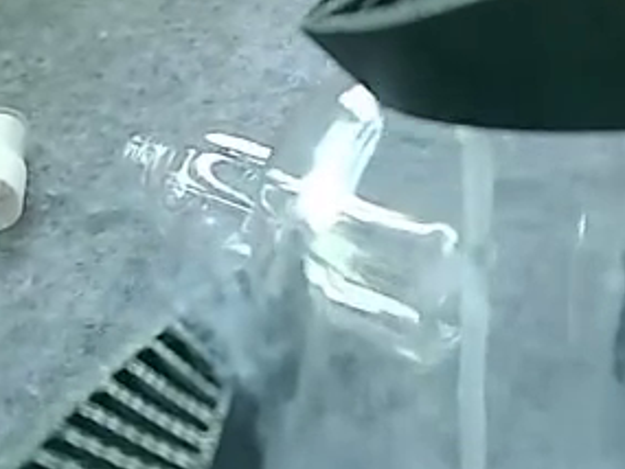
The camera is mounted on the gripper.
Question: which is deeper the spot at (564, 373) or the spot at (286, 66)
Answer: the spot at (286, 66)

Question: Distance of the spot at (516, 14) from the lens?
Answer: 5.9 cm

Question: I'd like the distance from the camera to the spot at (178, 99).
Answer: 34.7 cm

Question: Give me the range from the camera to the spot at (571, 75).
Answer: 5.9 cm

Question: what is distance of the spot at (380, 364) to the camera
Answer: 9.8 cm

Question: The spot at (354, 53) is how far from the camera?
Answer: 7.4 cm

